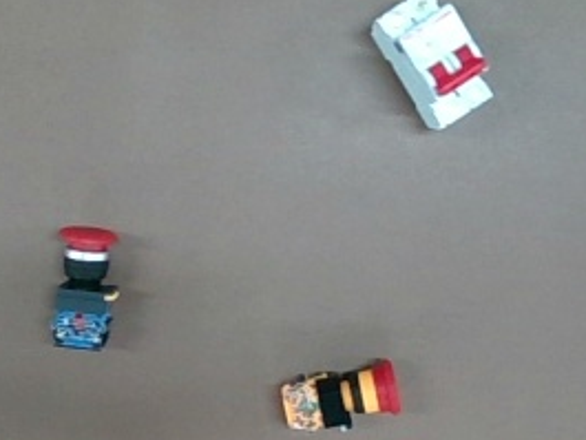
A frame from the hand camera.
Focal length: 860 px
Estimate the distance between the camera and the spot at pixel x=116, y=195. (Unit: m) Roughly is fine. Leave out the unit.
Answer: 0.57
How far off is the spot at pixel x=337, y=65 from whoever took this picture, in m? Roughly is fine. Leave out the unit.
Answer: 0.58
In this image, is the spot at pixel x=211, y=7 over 1 m away from the camera? Answer yes or no.
Answer: no
Estimate how far from the lens the spot at pixel x=277, y=359 is. (Unit: m) Roughly is fine. Leave out the unit.
Answer: 0.58
